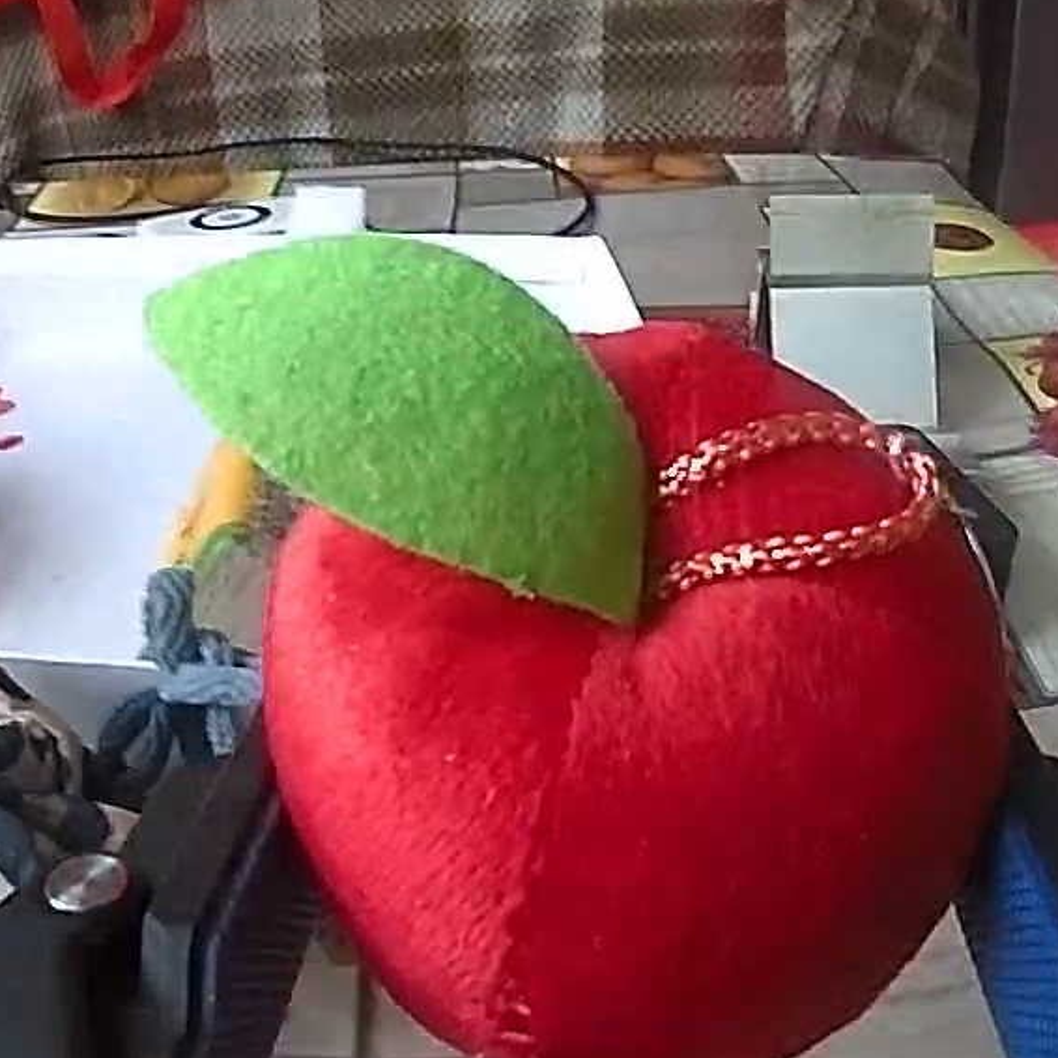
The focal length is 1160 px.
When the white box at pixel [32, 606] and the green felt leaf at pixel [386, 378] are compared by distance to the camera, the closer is the green felt leaf.
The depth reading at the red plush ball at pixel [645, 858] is 7.3 cm.
